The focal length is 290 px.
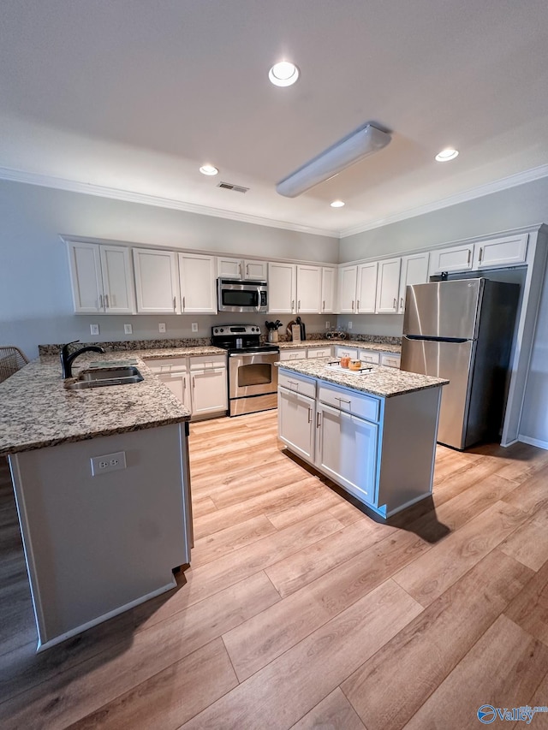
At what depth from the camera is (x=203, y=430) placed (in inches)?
136

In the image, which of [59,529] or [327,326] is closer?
[59,529]

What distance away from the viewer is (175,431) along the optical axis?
1382mm

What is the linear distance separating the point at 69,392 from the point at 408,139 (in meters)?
3.10

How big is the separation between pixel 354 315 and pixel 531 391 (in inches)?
108

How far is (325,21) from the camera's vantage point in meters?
1.36

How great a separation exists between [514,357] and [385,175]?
228 centimetres

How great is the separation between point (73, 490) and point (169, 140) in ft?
8.59

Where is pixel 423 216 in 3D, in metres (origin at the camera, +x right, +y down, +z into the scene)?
(2.06, -2.04, 3.96)

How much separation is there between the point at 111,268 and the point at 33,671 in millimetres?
3274

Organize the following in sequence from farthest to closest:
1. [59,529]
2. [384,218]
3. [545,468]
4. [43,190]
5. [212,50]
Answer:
1. [384,218]
2. [43,190]
3. [545,468]
4. [212,50]
5. [59,529]

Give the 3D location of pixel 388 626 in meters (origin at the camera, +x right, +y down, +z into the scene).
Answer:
(0.52, 1.19, 1.31)

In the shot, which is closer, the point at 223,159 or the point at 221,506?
the point at 221,506

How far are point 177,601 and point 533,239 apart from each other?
12.8ft

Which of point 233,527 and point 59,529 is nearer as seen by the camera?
point 59,529

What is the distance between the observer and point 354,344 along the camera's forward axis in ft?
14.8

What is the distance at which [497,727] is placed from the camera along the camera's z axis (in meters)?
0.99

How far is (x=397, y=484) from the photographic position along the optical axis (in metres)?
2.02

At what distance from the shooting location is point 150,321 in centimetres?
381

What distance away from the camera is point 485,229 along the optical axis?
3.31 m

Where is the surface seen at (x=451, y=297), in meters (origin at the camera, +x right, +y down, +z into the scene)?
(1.77, -0.68, 2.87)

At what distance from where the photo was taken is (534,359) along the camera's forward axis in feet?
9.88

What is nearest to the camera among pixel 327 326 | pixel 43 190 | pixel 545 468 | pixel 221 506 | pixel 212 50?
pixel 212 50
